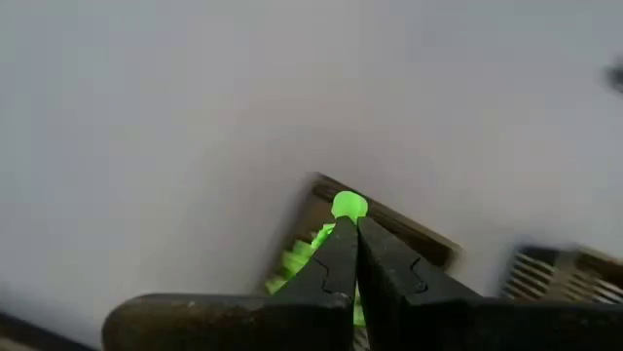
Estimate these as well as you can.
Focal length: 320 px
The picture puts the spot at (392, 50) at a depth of 0.240 metres.
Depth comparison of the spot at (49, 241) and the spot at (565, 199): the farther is the spot at (565, 199).
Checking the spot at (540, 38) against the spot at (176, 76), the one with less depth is the spot at (176, 76).
